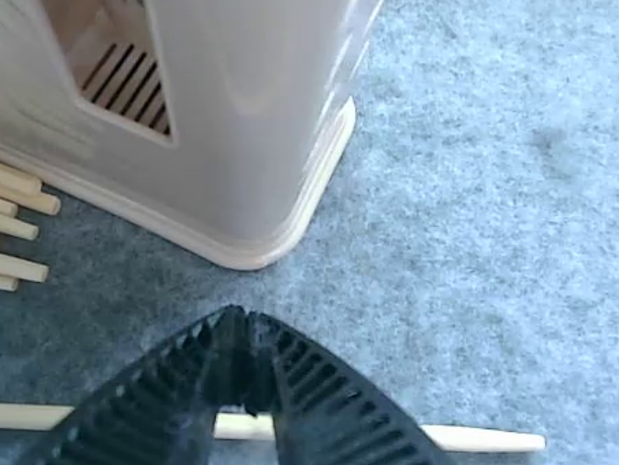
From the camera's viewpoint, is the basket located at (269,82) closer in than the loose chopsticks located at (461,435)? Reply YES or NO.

YES

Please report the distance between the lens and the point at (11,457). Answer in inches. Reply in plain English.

Along the camera's viewing axis, the point at (11,457) is 5.8 in out.

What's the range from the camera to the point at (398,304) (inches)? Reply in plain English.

The distance from the camera to the point at (398,304) is 6.9 in.

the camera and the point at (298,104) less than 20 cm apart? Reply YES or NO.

YES

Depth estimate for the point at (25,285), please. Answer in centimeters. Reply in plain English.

The z-distance from the camera to the point at (25,285) is 16.3 cm.

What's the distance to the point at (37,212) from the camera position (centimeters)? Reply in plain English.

Along the camera's viewing axis, the point at (37,212) is 17.1 cm out.

